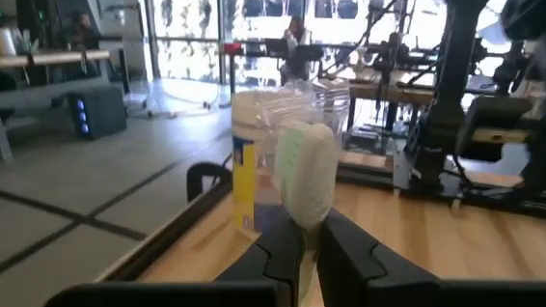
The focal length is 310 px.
Report the depth value at point (464, 24). Roughly is fine.
0.5 m
Check whether the distance from the camera to point (450, 108) exceeds 0.38 m. (yes/no)
yes
Which is the far one, point (2, 276) or point (220, 155)?
point (220, 155)
How far does point (28, 57) lie from the point of view of this shot? Roughly is fine.
3.0 m
